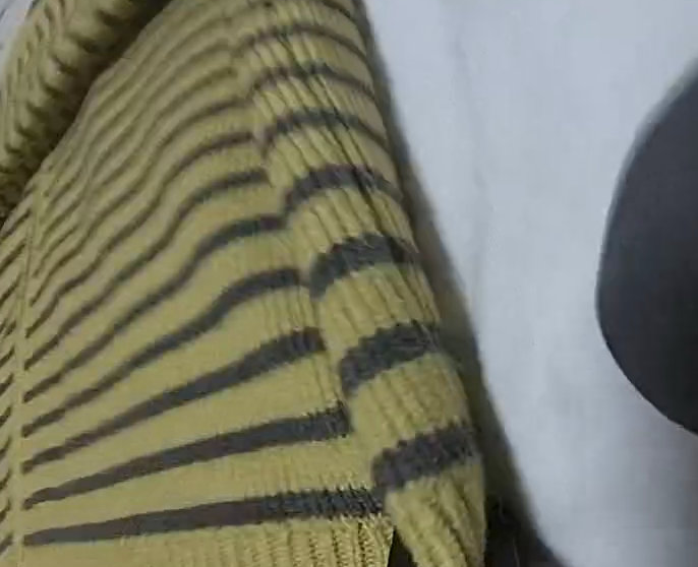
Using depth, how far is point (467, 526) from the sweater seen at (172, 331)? ~110 millimeters
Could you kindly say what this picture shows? The picture shows a yellowish knitted garment with dark stripes lying on a pale surface, with part of a dark, smooth shape at the right edge.
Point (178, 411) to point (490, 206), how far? ~96 millimeters
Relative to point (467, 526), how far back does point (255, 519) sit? ~37 millimeters
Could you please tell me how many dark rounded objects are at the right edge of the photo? There is one dark rounded object at the right edge.
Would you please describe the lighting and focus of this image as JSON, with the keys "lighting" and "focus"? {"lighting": "dim", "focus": "somewhat soft"}
